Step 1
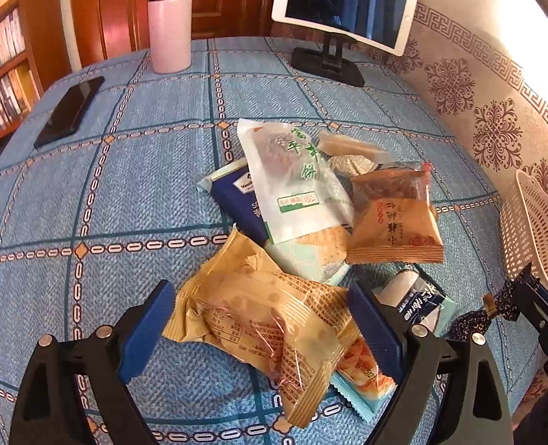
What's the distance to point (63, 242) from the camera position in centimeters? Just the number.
12.9
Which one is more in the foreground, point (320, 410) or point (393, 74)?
point (320, 410)
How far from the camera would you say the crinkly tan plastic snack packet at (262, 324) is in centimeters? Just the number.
9.5
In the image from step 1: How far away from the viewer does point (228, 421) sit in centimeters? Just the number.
9.6
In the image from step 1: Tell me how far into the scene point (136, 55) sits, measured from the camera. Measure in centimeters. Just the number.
32.1
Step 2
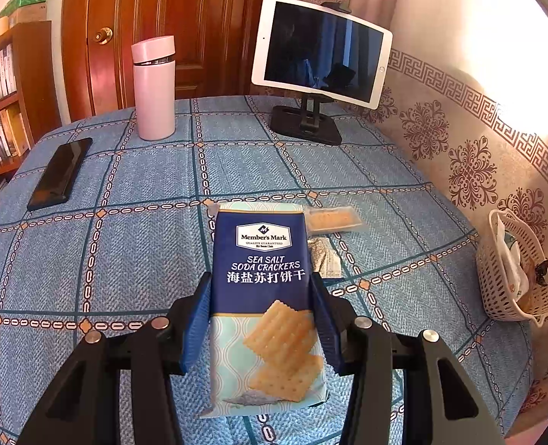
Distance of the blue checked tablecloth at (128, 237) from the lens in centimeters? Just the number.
19.8
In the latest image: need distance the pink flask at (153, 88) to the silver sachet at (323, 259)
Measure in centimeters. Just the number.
31.6
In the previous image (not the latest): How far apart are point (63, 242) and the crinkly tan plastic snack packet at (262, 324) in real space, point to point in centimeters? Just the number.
16.6
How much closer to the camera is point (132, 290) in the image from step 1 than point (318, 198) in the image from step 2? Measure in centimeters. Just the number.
16.1
